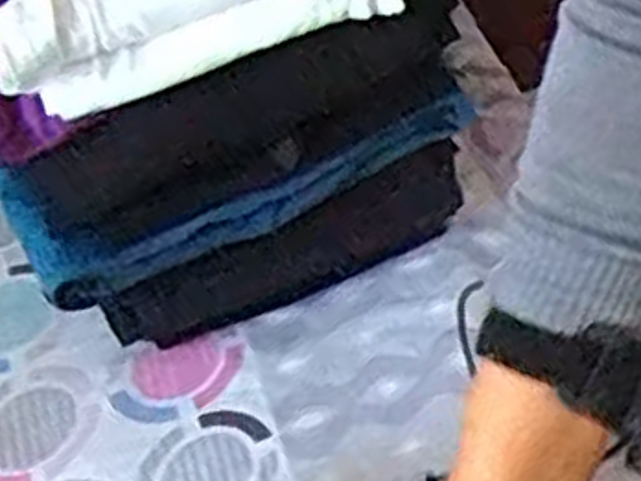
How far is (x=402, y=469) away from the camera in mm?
817

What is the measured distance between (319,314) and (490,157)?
212 millimetres

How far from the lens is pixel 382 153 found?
0.861 metres

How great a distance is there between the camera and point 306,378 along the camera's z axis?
2.860 ft

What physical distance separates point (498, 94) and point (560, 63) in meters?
0.592

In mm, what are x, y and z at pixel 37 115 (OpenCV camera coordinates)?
(-184, -83, 796)

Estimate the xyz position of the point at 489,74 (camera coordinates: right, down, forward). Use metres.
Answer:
(0.149, -0.146, 1.028)

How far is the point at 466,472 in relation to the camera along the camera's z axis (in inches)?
18.65

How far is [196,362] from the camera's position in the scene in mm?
895

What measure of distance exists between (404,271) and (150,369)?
0.203 m

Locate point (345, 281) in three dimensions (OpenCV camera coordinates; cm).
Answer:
(2.0, 3.0, 91.3)

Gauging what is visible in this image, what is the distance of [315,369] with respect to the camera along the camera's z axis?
2.871ft

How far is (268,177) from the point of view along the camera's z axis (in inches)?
32.64

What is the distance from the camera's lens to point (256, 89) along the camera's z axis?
790 mm

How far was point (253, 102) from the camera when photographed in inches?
31.21
